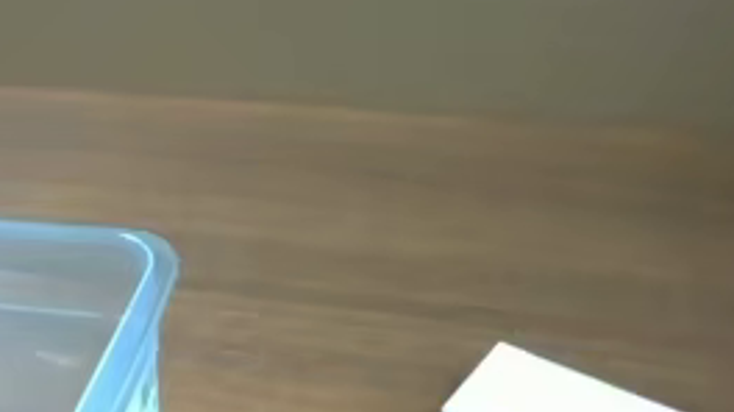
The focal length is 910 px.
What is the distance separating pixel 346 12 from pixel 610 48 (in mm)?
178

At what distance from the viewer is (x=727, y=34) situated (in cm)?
58.7

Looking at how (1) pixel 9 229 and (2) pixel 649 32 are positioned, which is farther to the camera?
(2) pixel 649 32

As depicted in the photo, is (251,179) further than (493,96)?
No

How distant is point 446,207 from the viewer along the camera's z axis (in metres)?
0.519

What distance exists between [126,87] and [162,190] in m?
0.155

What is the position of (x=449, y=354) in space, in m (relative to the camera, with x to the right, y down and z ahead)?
(0.036, 0.065, 0.408)

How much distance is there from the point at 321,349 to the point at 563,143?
0.259 m

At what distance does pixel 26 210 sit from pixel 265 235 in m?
0.140

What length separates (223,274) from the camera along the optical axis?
459mm

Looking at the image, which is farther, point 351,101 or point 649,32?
point 351,101

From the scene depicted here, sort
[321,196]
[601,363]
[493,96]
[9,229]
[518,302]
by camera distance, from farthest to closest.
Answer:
1. [493,96]
2. [321,196]
3. [518,302]
4. [601,363]
5. [9,229]

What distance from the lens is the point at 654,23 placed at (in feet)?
1.931

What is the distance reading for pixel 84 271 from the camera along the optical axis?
0.294 metres

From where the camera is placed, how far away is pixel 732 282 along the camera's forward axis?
1.514 feet

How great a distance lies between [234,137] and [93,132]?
9.7 cm

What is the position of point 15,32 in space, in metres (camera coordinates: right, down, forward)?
(-0.256, -0.127, 0.641)

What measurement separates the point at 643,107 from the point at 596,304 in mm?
225

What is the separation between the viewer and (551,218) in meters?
0.512

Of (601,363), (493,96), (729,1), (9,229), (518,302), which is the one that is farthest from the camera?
(493,96)

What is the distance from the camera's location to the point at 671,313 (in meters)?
0.439

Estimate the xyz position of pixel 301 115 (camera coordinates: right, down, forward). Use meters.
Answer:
(-0.046, -0.064, 0.627)

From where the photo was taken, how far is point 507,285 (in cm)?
45.4
